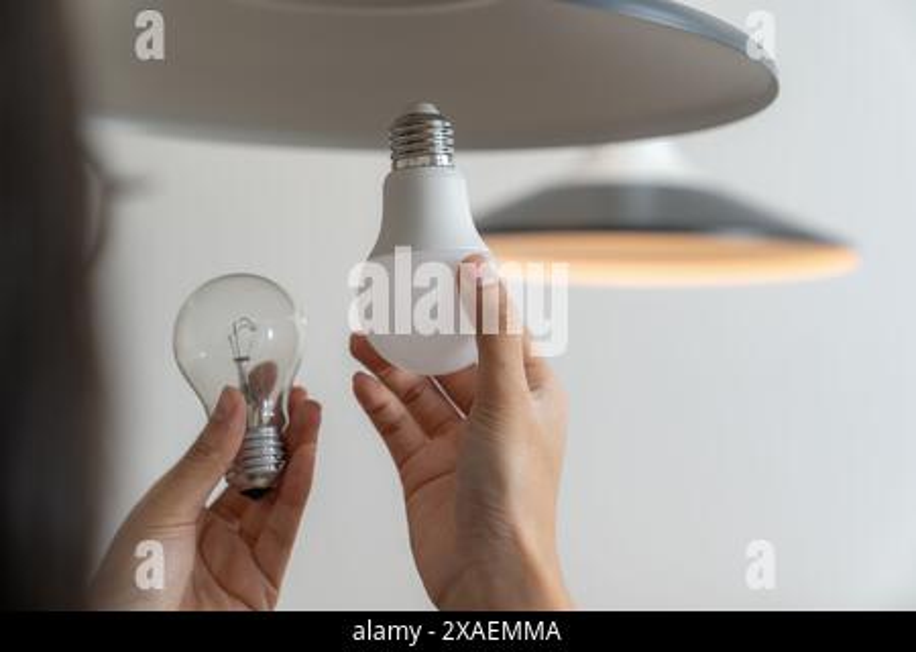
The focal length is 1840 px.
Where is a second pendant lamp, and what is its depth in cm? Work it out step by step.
Pixel: (658, 227)
Opposite edges: (487, 214), (853, 251)
Apparent size = √((853 - 487)² + (251 - 214)²) = 368 px
Physical size ≈ 38.0 cm
Depth = focal length × physical size / apparent size = 1840 × 38.0 / 368 = 190.0 cm
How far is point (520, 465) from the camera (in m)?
1.699
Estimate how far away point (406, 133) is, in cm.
159.3
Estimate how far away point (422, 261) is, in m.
1.556
